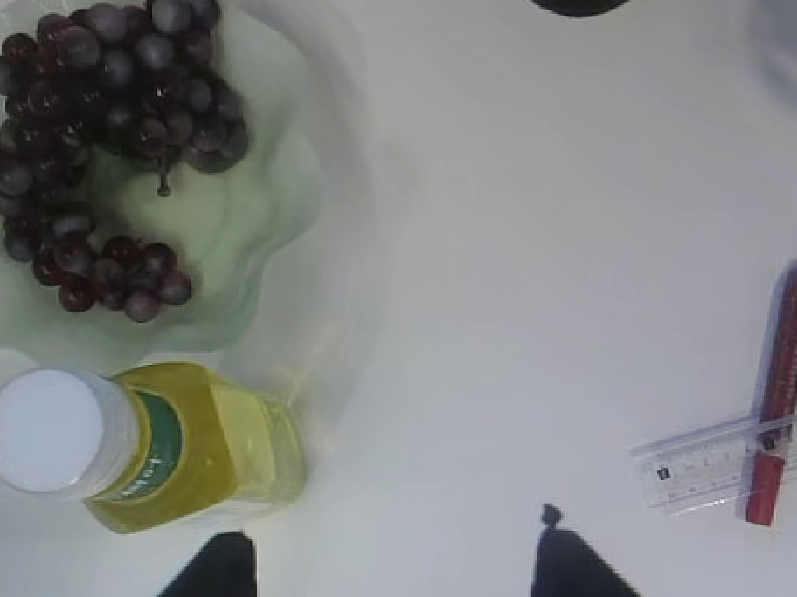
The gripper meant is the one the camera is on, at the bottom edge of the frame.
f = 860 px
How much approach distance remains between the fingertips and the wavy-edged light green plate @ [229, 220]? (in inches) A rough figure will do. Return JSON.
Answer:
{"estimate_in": 15}
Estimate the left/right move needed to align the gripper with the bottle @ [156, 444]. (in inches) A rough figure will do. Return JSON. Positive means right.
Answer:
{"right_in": -3}
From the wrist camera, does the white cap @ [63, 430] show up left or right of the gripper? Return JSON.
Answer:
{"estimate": "left"}
